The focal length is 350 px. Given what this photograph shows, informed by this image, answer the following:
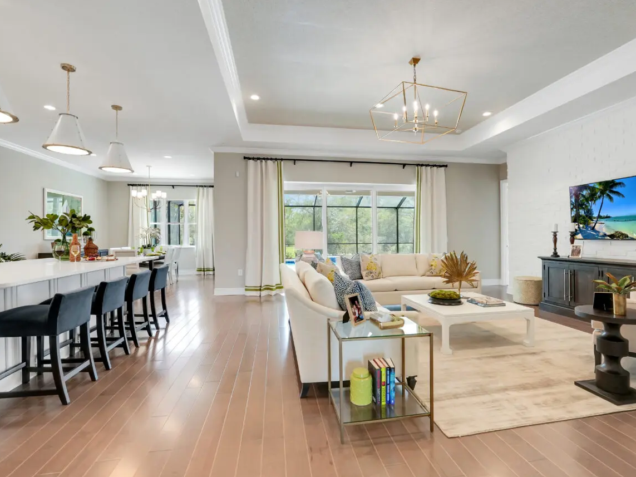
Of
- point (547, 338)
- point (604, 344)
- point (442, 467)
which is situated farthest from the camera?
point (547, 338)

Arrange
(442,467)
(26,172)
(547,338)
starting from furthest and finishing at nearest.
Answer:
(26,172), (547,338), (442,467)

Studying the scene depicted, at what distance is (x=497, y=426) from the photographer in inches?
77.5

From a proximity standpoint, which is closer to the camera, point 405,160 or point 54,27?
point 54,27

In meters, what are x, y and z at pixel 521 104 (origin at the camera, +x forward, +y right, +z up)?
(5.08, 2.99, 1.97)

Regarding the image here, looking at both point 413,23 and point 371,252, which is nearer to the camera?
point 413,23

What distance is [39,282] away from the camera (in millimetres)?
2989

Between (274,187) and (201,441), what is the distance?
16.6 feet

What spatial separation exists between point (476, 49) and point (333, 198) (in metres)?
3.93

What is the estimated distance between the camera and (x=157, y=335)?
402 cm

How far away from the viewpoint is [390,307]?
4.81m

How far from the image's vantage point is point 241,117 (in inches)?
216

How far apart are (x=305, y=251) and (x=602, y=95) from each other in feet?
14.7

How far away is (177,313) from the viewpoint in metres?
5.15

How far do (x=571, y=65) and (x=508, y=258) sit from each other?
12.7ft

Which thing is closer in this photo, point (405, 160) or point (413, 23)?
point (413, 23)

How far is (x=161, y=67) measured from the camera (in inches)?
138

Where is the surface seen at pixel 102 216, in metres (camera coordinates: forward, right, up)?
(9.57, -5.62, 0.59)

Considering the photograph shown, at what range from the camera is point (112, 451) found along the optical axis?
1.86 m

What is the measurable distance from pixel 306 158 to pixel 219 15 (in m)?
3.74

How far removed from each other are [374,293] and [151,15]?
3.80 m

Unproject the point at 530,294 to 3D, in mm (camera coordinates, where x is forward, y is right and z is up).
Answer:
(5296, 3259, -851)

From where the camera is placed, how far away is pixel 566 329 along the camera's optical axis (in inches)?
152
